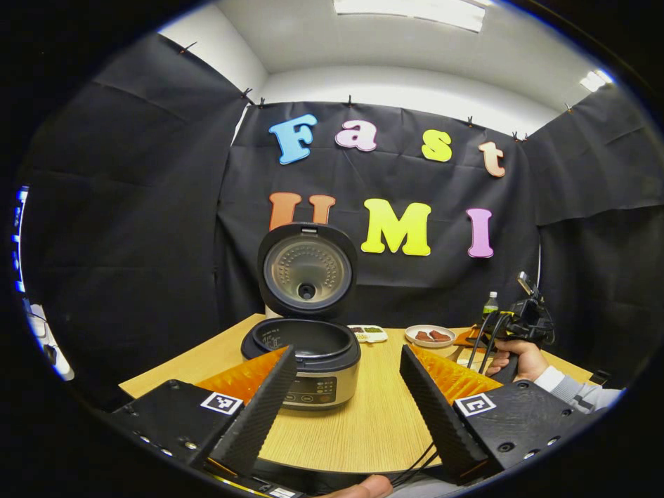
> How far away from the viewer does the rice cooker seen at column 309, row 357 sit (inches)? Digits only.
12.9
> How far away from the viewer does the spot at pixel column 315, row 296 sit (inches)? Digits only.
20.7
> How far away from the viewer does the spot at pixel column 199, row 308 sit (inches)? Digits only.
35.9
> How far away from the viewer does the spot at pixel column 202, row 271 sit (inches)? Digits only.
37.1
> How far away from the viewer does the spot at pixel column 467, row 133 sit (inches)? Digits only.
37.5
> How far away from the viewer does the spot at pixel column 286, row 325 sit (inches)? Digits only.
19.5
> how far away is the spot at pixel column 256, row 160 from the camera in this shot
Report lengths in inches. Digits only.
41.7
